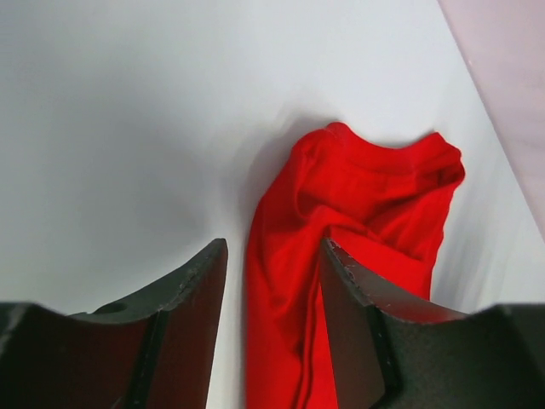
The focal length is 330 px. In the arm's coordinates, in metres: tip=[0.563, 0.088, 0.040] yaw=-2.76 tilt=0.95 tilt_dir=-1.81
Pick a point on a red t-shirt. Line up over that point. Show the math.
Red t-shirt: at (358, 221)
Where the gripper would land: (238, 232)
Error right in the picture ≈ 0.081 m
Error up in the picture ≈ -0.003 m
Picture right, in the arm's axes = (cos(yaw), sin(yaw)) = (cos(-2.76), sin(-2.76)) = (-0.928, -0.372)
Picture up, in the arm's axes = (-sin(yaw), cos(yaw)) = (0.372, -0.928)
Move = error right × picture right + error up × picture up = 0.081 × (-0.928, -0.372) + (-0.003) × (0.372, -0.928) = (-0.076, -0.027) m
New position = tip + move = (0.563, 0.088) + (-0.076, -0.027) = (0.487, 0.061) m
Length of the move = √((-0.076)² + (-0.027)²) = 0.081 m
Lined up already (within 0.02 m)? 0.081 ≥ 0.02, so no
